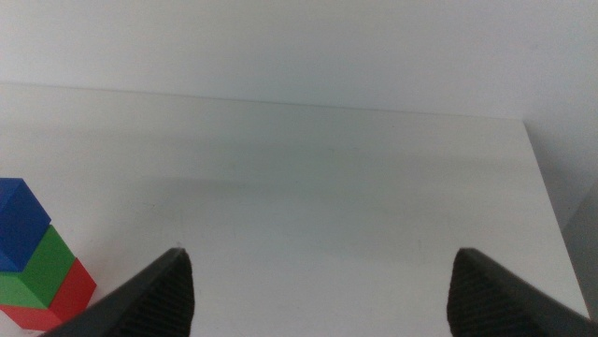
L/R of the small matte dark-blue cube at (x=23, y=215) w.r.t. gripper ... left
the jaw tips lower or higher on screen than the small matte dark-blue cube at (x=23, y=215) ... lower
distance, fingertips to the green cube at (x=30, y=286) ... 31 centimetres
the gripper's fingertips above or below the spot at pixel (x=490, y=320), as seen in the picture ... above
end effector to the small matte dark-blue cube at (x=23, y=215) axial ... 19 centimetres
